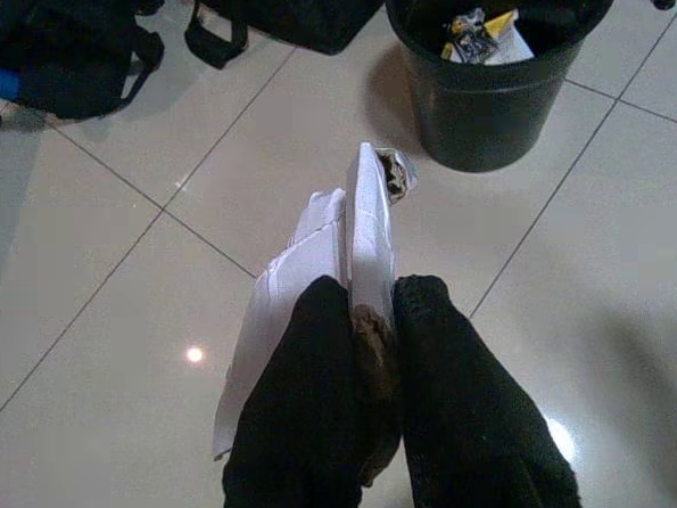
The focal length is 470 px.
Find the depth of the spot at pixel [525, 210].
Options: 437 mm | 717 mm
717 mm

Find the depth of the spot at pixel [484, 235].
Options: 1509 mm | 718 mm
718 mm

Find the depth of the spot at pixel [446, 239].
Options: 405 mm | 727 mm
727 mm

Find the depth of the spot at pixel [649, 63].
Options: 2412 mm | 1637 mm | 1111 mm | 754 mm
754 mm

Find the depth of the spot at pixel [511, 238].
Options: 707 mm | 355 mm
707 mm

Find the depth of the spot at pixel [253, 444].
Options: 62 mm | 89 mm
62 mm

